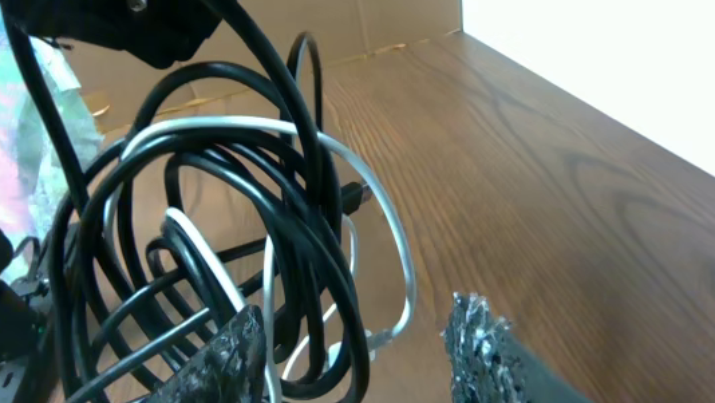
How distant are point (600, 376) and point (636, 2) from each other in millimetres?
426

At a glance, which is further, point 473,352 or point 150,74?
point 150,74

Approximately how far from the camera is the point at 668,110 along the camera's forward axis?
0.51m

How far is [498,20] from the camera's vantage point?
808 millimetres

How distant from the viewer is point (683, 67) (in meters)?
0.47

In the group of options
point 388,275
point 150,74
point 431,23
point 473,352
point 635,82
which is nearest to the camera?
point 473,352

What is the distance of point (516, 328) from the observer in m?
0.38

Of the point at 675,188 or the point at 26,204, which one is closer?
the point at 675,188

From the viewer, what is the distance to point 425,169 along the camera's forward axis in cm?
58.7

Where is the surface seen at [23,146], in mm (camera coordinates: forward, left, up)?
(886, 705, 116)

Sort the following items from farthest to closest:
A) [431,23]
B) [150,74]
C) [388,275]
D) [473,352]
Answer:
[431,23], [150,74], [388,275], [473,352]

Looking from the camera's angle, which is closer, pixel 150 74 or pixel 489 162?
pixel 489 162

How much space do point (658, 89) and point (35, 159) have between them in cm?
113.1

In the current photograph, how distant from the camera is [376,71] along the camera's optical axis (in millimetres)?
876

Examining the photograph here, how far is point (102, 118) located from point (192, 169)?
0.35 metres

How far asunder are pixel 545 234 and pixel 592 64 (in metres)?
0.30

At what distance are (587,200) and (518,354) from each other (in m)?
0.48

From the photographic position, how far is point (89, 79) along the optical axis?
84.5 cm

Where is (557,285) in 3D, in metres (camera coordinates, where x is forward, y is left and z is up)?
(0.410, -0.186, -0.078)

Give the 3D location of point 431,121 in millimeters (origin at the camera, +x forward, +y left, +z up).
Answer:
(683, -117, 127)

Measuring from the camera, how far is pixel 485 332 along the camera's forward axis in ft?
0.25

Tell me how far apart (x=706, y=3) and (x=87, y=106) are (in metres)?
1.01

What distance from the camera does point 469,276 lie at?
0.44 metres
